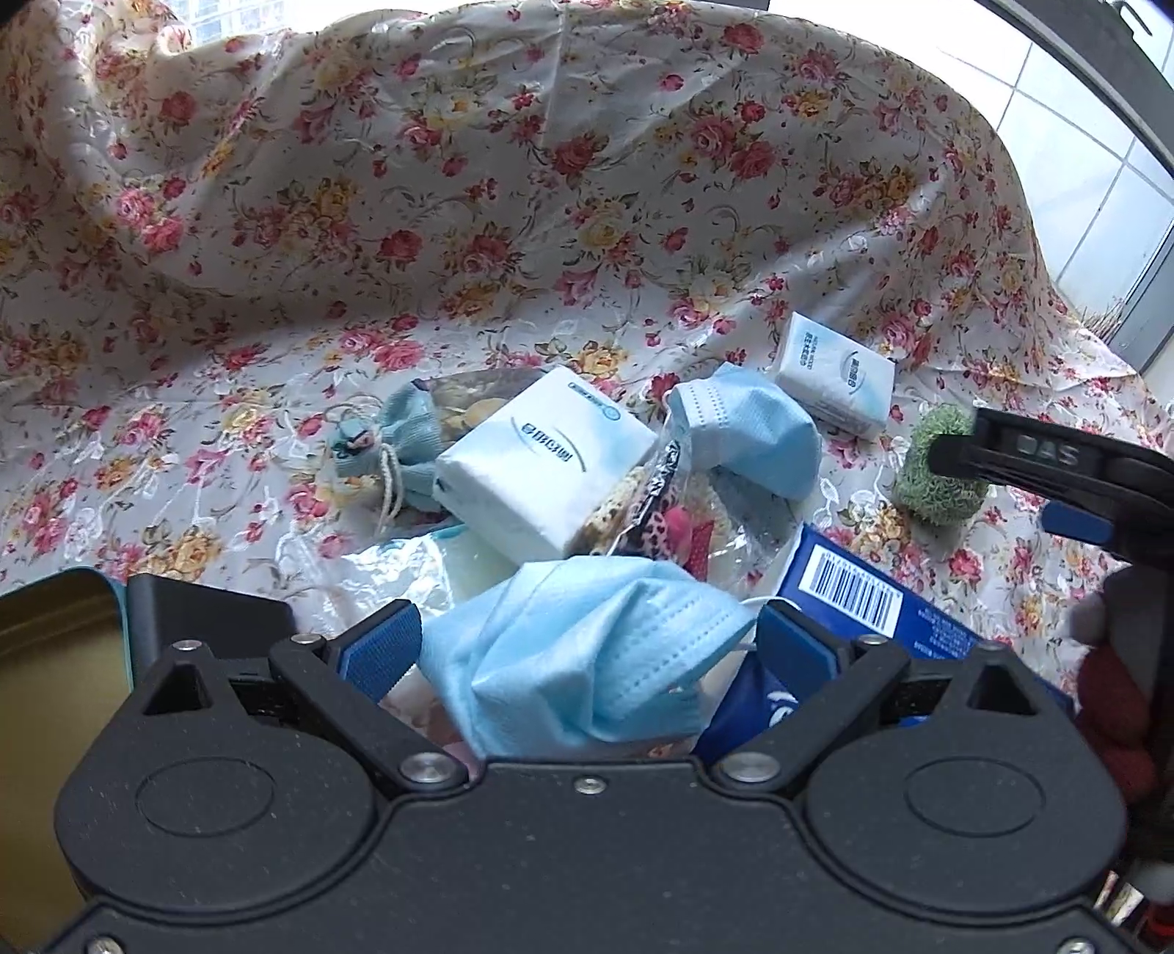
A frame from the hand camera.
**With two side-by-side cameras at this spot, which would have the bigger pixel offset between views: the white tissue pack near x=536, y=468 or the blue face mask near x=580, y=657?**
the blue face mask

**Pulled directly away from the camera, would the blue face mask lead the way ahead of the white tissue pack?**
no

